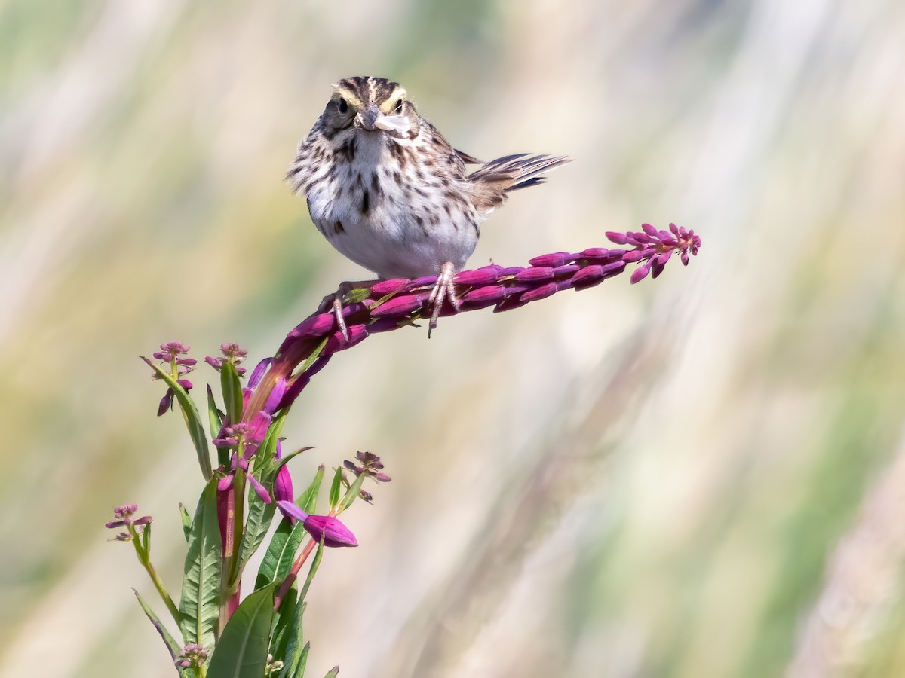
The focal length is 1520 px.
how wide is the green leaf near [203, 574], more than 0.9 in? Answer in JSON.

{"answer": false}

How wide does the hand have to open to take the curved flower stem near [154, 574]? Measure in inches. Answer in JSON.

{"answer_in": 0.1}

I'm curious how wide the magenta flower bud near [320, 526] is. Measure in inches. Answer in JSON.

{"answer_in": 0.3}

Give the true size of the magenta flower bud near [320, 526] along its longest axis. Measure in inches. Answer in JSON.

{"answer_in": 1.1}

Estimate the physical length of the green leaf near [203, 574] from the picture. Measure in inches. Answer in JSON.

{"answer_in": 2.0}

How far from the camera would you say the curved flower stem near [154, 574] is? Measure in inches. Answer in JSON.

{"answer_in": 17.9}

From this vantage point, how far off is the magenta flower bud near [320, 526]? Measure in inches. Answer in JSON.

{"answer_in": 18.2}

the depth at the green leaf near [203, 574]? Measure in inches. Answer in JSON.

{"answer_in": 17.9}

